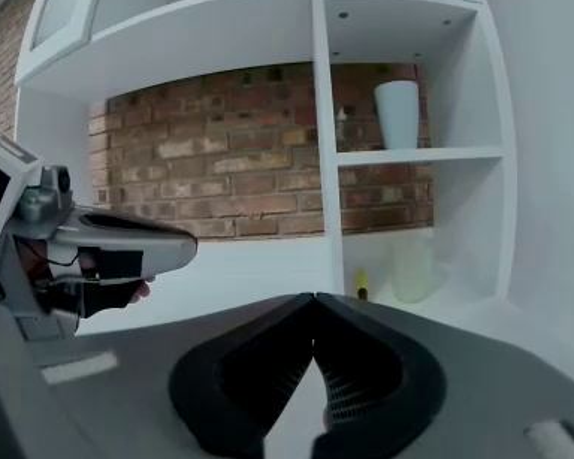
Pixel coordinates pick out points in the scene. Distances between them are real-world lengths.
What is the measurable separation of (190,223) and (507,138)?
746 millimetres

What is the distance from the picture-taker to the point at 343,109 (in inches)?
20.38

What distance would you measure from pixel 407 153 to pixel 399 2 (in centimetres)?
23.5

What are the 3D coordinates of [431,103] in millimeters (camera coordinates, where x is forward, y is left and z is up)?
(385, -317, 272)

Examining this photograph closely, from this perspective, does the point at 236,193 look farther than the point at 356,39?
Yes

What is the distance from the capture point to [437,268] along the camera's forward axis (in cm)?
41.2

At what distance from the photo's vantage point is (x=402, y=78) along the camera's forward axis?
1.548ft

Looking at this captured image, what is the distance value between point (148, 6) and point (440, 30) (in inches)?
26.54

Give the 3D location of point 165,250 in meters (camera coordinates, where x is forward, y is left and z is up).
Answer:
(0.135, 0.075, -0.014)

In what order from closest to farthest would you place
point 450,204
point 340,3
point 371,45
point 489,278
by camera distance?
point 340,3
point 489,278
point 371,45
point 450,204

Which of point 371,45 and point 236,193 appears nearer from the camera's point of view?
point 371,45

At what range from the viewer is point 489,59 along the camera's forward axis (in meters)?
0.192

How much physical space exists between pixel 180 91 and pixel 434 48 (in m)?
0.663

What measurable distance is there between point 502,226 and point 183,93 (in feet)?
2.627

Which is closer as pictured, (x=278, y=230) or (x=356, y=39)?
(x=356, y=39)

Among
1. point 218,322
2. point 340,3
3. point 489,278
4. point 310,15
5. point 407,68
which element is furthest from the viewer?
point 407,68

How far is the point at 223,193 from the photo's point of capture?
2.010 ft

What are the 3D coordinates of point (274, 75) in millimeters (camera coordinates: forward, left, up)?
(514, 44, 404)

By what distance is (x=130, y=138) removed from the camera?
605mm

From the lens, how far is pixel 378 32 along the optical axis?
0.914 feet

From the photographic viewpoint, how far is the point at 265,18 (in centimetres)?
27.4

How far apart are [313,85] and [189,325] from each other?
1.970 ft

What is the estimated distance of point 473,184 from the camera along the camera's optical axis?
309mm
